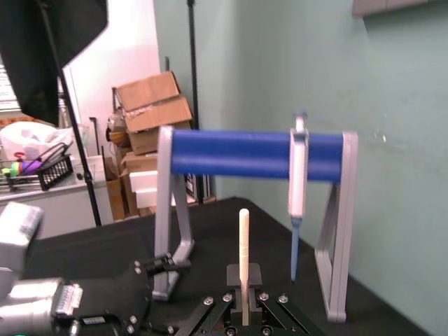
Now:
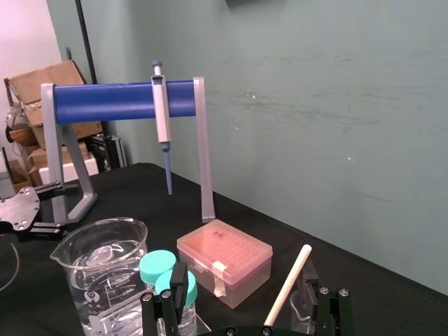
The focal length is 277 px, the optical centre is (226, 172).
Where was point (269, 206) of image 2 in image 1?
[382, 270]
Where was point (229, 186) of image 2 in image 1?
hidden
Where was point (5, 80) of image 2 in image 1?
[113, 88]
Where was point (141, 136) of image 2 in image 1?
hidden
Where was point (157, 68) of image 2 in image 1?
[299, 120]
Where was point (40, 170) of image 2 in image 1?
[131, 175]
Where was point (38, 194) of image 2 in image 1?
[148, 271]
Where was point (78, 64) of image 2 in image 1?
[176, 75]
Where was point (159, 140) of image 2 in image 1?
[292, 212]
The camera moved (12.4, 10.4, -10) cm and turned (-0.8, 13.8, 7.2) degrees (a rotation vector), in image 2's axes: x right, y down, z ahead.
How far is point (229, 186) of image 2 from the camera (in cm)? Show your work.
Same point in image 1: hidden, so can't triangulate
Depth by eye ~ 108.9 cm
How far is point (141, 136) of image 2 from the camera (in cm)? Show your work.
Same point in image 1: hidden, so can't triangulate
Depth by eye ~ 159.0 cm
